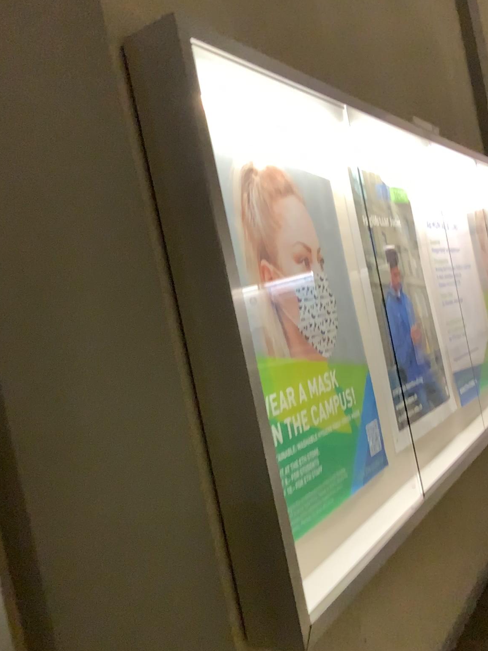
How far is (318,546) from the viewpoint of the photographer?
6.35ft

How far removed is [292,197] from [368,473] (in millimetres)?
993

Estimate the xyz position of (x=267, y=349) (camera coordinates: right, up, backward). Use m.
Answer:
(0.07, -0.07, -1.88)

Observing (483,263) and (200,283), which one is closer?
(200,283)

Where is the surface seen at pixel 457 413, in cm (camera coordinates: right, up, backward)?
(105, -43, -331)

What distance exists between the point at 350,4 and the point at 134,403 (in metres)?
2.52

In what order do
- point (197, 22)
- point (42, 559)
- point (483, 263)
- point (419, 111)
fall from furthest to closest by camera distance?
point (483, 263) > point (419, 111) > point (197, 22) > point (42, 559)

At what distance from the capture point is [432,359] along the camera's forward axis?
308cm

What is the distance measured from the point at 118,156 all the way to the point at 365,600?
5.23ft

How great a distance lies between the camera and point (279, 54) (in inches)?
93.1

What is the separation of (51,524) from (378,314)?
176 centimetres

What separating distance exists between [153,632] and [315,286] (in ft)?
4.06

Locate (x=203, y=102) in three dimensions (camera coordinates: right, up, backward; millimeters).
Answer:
(-105, 585, -1786)

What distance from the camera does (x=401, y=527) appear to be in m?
2.20

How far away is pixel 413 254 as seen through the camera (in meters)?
3.09

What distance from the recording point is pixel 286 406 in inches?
74.6

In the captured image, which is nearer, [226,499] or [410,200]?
[226,499]

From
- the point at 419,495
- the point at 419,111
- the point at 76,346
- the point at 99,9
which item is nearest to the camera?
the point at 76,346

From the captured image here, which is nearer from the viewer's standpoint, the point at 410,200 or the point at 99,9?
the point at 99,9

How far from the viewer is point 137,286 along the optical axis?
54.9 inches

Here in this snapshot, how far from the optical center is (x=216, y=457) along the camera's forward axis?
1608mm

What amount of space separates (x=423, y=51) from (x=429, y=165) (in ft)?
3.90

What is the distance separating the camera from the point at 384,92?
3.40 meters
